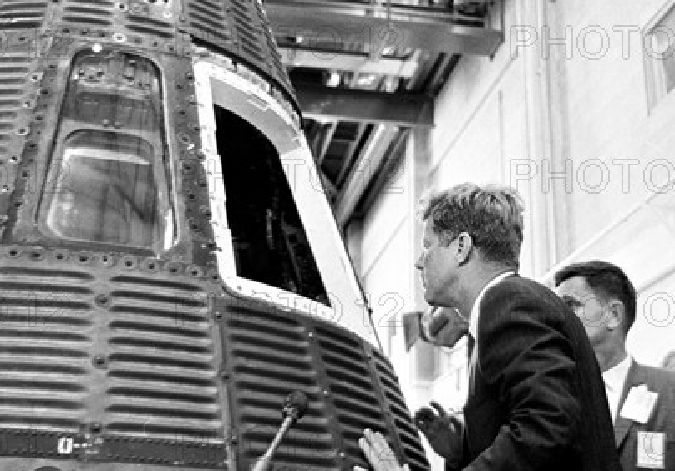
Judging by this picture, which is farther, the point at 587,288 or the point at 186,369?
the point at 587,288

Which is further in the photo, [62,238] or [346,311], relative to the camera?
[346,311]

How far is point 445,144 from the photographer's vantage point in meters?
10.7

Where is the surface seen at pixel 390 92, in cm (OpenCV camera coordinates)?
(56, -153, 1095)

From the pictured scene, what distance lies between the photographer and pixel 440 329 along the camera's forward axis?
4061 millimetres

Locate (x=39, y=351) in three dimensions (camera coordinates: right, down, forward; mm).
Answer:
(-523, 204, 1792)

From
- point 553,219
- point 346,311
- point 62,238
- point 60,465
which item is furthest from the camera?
point 553,219

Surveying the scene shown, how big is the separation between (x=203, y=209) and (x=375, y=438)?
0.58m

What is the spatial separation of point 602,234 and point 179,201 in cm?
472

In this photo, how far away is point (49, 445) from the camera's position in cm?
168

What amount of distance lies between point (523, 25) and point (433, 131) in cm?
289

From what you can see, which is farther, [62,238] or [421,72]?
[421,72]

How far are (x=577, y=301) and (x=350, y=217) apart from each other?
11.9 m

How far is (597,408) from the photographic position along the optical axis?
1733mm

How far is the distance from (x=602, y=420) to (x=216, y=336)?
714 mm

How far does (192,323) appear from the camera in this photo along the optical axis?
75.7 inches

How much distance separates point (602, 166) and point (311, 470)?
221 inches

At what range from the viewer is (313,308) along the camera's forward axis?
2.17 meters

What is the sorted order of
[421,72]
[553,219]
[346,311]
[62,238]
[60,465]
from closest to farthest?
1. [60,465]
2. [62,238]
3. [346,311]
4. [553,219]
5. [421,72]

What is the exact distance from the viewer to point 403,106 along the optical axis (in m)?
11.0

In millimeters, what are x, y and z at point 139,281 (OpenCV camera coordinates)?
(-377, 87, 1943)

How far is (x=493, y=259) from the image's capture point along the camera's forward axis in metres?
1.92

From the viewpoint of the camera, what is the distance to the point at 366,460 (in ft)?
6.50
